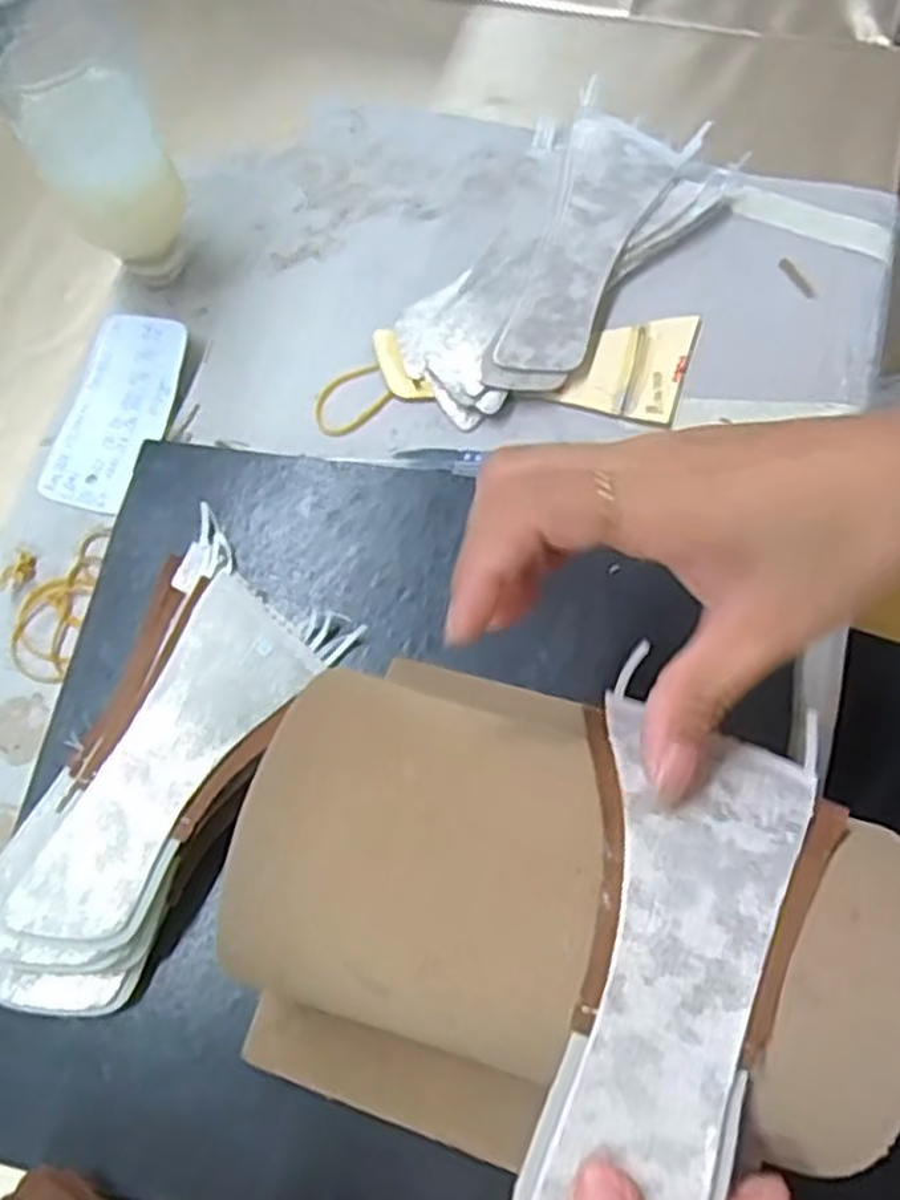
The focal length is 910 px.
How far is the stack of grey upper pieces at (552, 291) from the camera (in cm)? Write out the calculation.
Edge pixels: (709, 123), (468, 430)
Real size ≈ 19.8 cm
Size in pixels = √((709 − 468)² + (430 − 123)²) = 390 px
Depth = focal length × real size ÷ size in pixels = 910 × 19.8 ÷ 390 = 46.2 cm
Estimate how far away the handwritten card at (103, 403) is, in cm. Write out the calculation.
Edge pixels: (160, 317), (80, 510)
Real size ≈ 10.4 cm
Size in pixels = √((160 − 80)² + (510 − 317)²) = 209 px
Depth = focal length × real size ÷ size in pixels = 910 × 10.4 ÷ 209 = 45.3 cm
